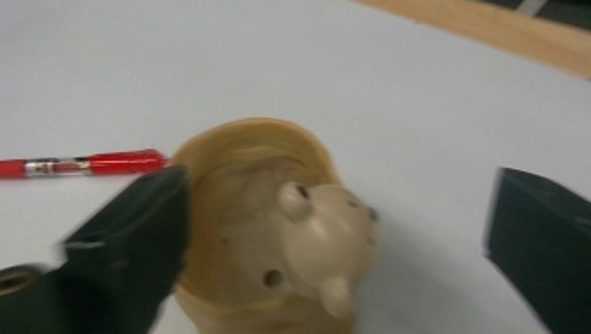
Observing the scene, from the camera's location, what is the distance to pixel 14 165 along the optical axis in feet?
0.758

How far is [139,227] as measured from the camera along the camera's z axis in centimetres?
6.7

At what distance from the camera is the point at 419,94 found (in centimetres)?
26.5

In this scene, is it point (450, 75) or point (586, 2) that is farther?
point (586, 2)

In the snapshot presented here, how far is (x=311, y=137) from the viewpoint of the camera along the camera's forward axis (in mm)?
143

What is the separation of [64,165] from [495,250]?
23.8cm

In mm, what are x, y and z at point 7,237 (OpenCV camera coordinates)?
(-163, 40, 213)

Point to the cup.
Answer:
(263, 246)

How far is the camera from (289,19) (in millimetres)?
332

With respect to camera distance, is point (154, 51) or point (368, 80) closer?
point (368, 80)

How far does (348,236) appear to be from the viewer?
0.301 ft

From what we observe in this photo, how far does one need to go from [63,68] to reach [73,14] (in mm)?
86

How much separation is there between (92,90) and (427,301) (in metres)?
0.273

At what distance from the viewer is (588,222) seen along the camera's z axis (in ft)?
0.216

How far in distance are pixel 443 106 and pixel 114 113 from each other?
9.13 inches

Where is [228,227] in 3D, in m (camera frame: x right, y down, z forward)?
(-0.026, 0.024, 0.148)

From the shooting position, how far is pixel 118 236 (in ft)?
0.204

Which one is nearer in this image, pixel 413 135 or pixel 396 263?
pixel 396 263
